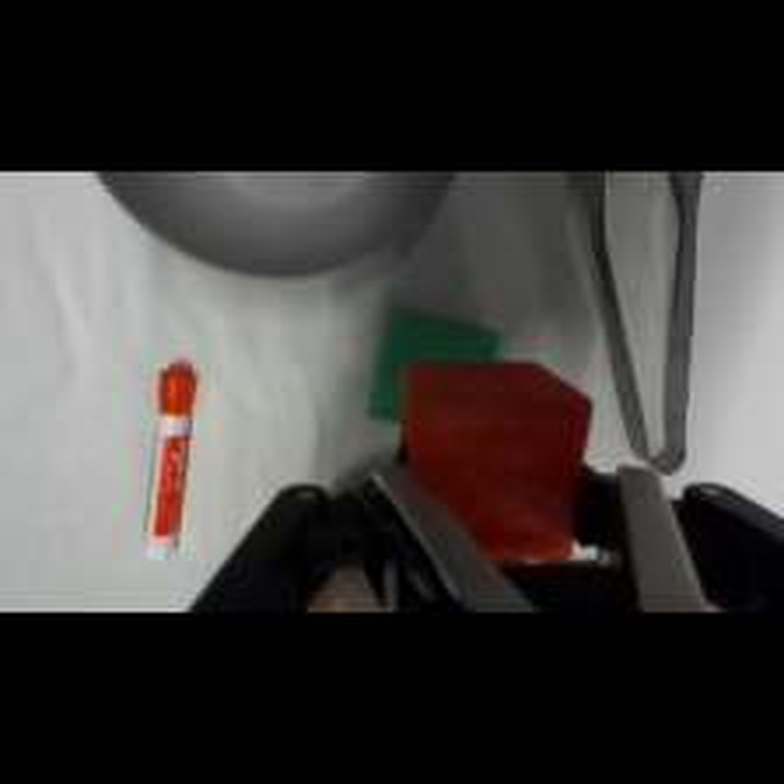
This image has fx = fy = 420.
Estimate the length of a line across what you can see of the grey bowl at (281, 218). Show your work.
Real span ≈ 12.4 cm
Edge pixels: (145, 224), (425, 224)
Span in pixels = 425 - 145 = 280 px
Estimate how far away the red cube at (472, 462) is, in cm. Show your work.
Real span ≈ 5.1 cm
Edge pixels: (407, 462), (582, 462)
Span in pixels = 582 - 407 = 175 px
Depth = focal length · real span / span in pixels = 420 · 5.1 / 175 = 12.2 cm
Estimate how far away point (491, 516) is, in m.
0.128
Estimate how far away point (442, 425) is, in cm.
12.0
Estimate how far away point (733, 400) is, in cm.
26.1
